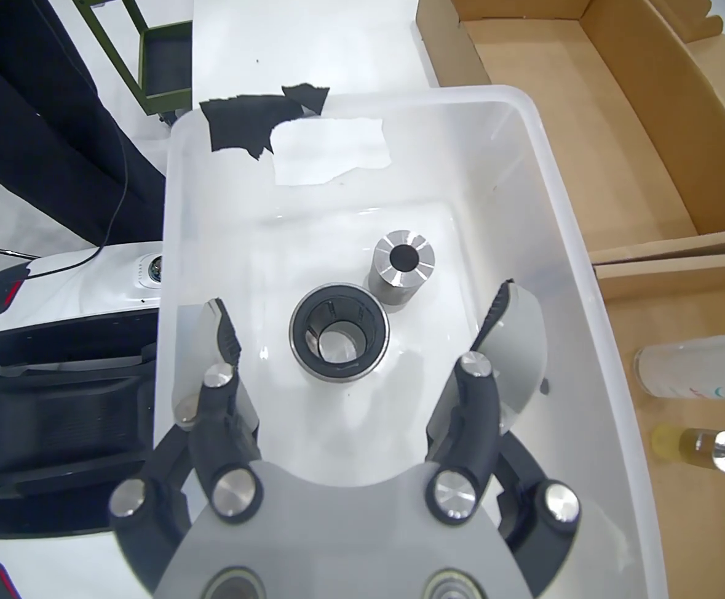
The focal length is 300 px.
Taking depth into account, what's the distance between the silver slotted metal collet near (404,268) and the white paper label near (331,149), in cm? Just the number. 8.7
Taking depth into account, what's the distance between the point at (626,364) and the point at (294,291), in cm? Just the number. 25.9
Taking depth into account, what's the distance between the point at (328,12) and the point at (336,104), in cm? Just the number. 27.0
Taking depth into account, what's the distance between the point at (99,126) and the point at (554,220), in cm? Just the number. 78.6
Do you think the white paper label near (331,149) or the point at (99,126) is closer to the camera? white paper label near (331,149)
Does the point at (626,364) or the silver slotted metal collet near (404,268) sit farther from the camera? point at (626,364)
